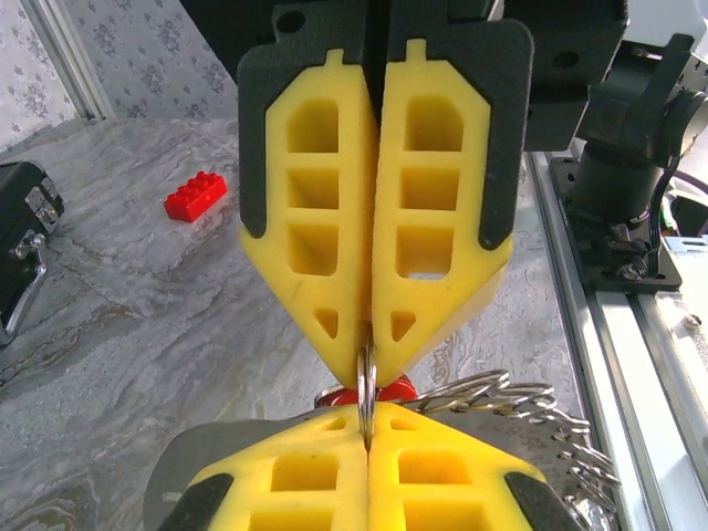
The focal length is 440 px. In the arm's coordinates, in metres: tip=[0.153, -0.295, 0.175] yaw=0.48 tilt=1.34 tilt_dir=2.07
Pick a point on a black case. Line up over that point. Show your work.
Black case: pixel (16, 238)
Spot straight below the gripper: (365, 429)
Gap right in the image ≈ -0.311 m
Gap up in the image ≈ 0.253 m
Image right, in the arm's axes = (cos(yaw), sin(yaw)) = (cos(0.48), sin(0.48)) = (0.887, 0.462)
Image up, in the arm's axes = (-sin(yaw), cos(yaw)) = (-0.462, 0.887)
Move = gap right × image right + gap up × image up = -0.311 × (0.887, 0.462) + 0.253 × (-0.462, 0.887) = (-0.393, 0.081) m
New position = tip + move = (0.153, -0.295) + (-0.393, 0.081) = (-0.240, -0.214) m
Distance to move = √((-0.393)² + 0.081²) = 0.401 m
Lined up before the move (within 0.02 m)? 0.401 ≥ 0.02, so no
